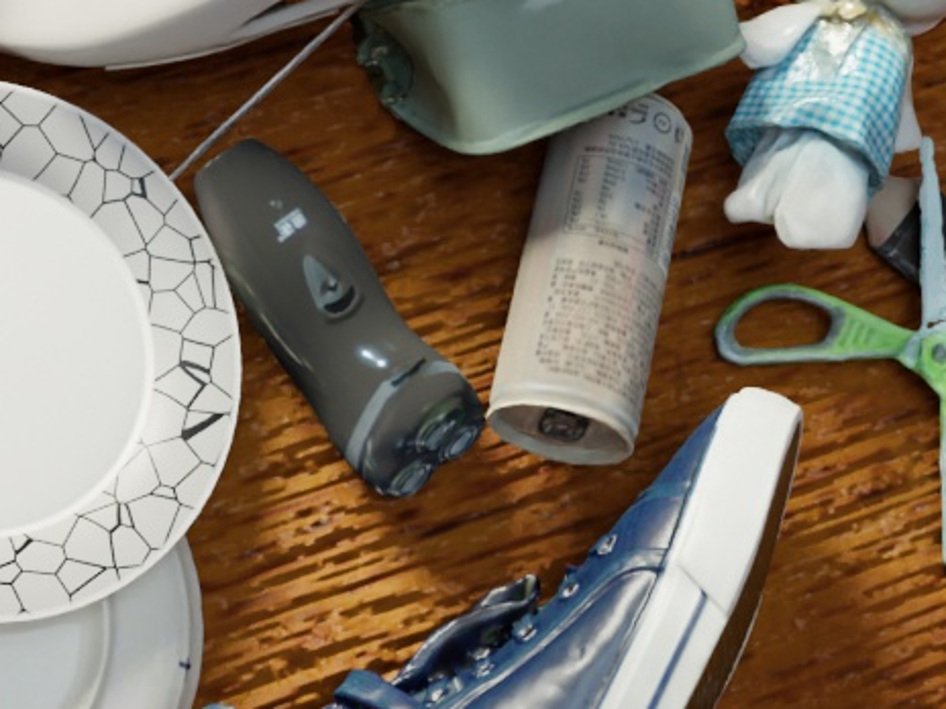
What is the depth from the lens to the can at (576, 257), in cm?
69.3
